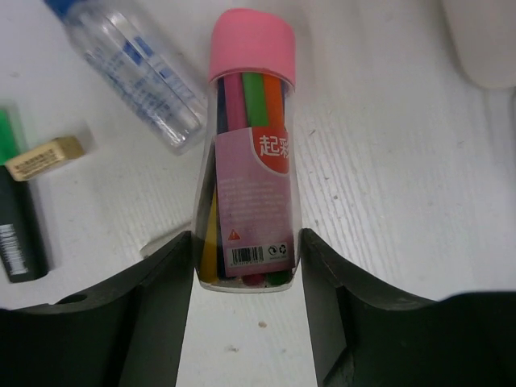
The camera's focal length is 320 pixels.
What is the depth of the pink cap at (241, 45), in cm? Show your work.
Actual size ≈ 3.9 cm
Opposite edges: (211, 43), (294, 49)
Apparent size = √((294 − 211)² + (49 − 43)²) = 83 px
Depth = focal length × actual size ÷ apparent size = 320 × 3.9 ÷ 83 = 15.0 cm
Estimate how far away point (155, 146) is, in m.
0.196
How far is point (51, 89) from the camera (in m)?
0.190
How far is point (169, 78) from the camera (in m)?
0.188
